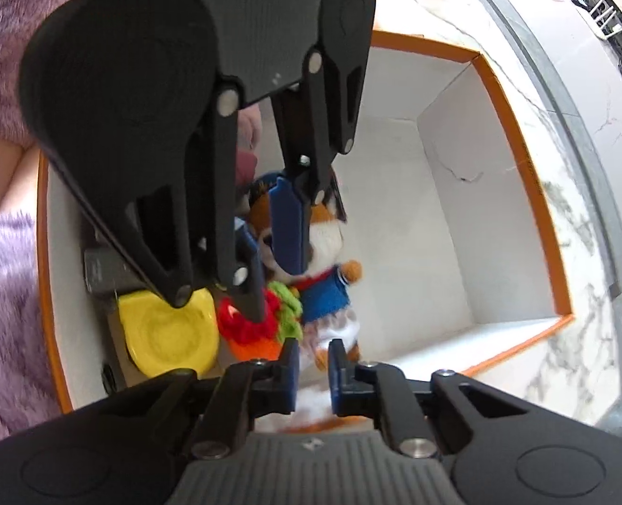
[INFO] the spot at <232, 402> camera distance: 2.9in
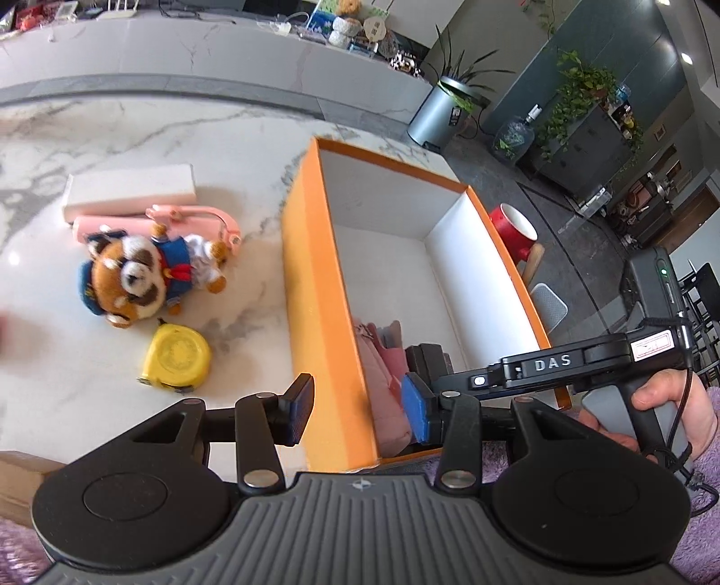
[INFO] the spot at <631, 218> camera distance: 131.4in
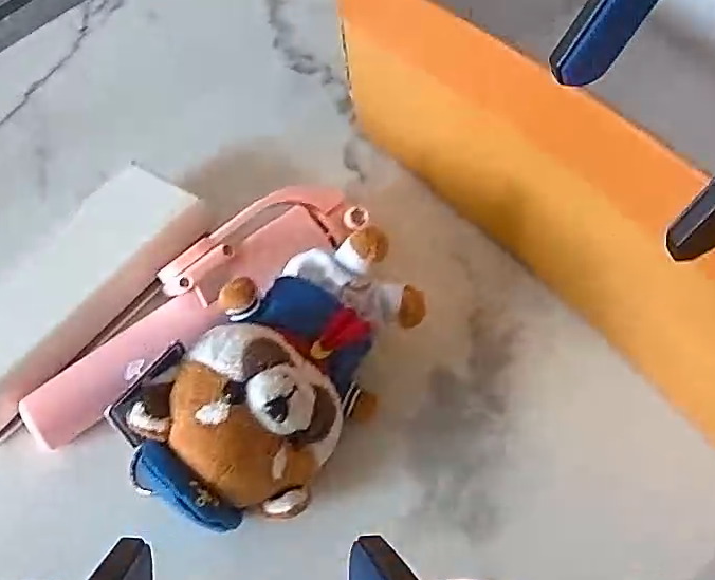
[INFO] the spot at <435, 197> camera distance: 15.7in
